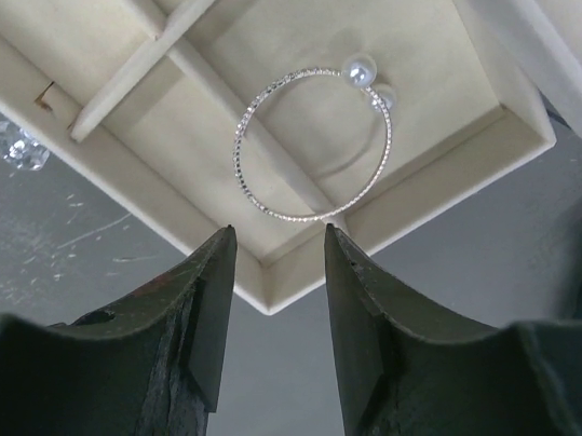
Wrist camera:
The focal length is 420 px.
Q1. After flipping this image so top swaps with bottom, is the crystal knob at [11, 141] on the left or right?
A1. Left.

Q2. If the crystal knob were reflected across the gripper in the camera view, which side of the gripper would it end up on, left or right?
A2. Right.

